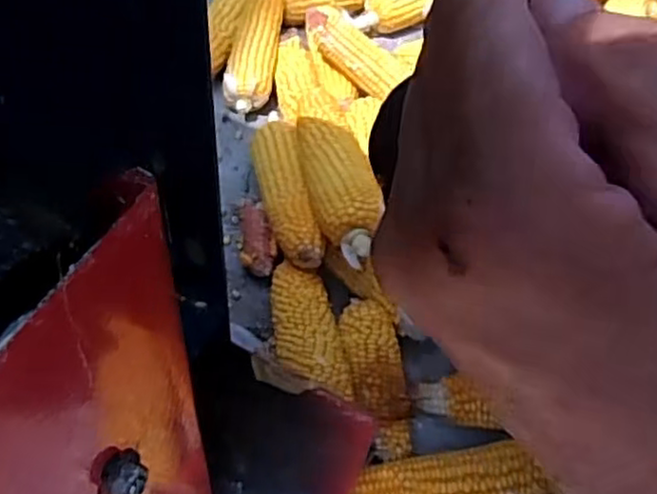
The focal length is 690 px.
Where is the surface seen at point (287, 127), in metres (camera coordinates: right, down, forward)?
(-0.045, -0.132, 0.751)

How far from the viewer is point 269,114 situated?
2.661 ft

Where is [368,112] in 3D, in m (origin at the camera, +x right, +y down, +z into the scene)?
(0.045, -0.153, 0.780)

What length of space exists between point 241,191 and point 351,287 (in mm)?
178

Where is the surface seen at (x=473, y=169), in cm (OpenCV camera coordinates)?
(2.0, -1.1, 9.4)

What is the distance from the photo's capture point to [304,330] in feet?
2.03

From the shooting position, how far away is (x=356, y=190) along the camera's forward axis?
0.63 metres

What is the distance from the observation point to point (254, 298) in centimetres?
70.1

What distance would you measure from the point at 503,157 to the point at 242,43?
2.536 ft

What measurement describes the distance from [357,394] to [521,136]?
1.728 ft

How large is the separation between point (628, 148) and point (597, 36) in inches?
0.75

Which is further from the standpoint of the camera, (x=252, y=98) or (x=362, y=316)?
(x=252, y=98)

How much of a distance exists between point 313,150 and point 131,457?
473 mm

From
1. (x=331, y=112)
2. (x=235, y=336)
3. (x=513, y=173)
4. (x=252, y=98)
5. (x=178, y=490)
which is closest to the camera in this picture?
(x=513, y=173)

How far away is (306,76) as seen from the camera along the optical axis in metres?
0.83

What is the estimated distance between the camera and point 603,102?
0.11m

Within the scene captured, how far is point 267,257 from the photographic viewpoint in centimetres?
68.5

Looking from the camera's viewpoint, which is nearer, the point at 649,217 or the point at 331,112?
the point at 649,217

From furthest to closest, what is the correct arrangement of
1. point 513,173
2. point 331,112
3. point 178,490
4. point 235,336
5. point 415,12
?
point 415,12 → point 331,112 → point 235,336 → point 178,490 → point 513,173

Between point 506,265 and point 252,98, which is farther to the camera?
point 252,98

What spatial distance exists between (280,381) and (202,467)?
129 millimetres

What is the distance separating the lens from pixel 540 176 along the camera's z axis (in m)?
0.09

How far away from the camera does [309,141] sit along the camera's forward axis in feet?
2.27
